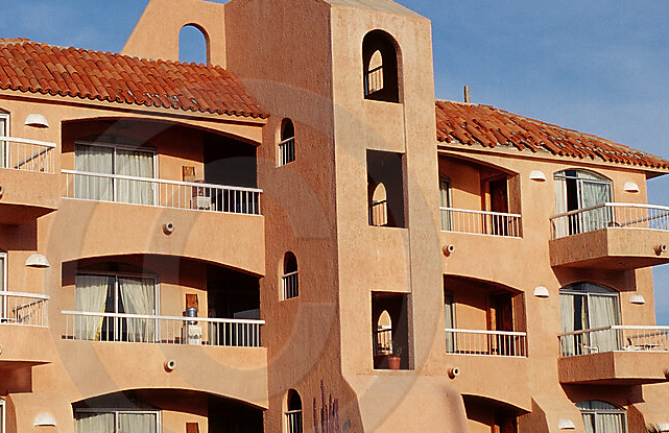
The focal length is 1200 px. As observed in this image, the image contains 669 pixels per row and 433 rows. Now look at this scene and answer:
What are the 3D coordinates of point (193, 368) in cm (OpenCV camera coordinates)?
(-326, 353, 2751)

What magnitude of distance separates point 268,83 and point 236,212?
334 cm

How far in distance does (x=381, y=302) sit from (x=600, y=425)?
7001mm

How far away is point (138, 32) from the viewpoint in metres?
31.8

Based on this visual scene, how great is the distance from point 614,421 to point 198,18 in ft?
50.8

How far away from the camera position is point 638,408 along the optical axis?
32492mm

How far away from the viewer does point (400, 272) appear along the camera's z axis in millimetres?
28086

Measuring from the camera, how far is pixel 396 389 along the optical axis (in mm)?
26971

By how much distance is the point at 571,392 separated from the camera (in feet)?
105

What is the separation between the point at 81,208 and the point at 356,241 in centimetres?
628

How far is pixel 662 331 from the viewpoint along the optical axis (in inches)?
1250

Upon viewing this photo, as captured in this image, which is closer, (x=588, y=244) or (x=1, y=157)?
(x=1, y=157)

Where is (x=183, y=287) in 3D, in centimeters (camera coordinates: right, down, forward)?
(-373, 175, 2940)

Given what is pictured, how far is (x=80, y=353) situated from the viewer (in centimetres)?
2590

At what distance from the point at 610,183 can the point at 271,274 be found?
1085 cm

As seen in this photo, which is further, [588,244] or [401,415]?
[588,244]

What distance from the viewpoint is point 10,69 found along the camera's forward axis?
2699 cm

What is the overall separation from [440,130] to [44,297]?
1190 cm

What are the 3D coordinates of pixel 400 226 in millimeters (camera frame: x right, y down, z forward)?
(1590, 257, 29340)

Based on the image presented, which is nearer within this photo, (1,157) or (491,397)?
(1,157)

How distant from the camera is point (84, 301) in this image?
2786 cm
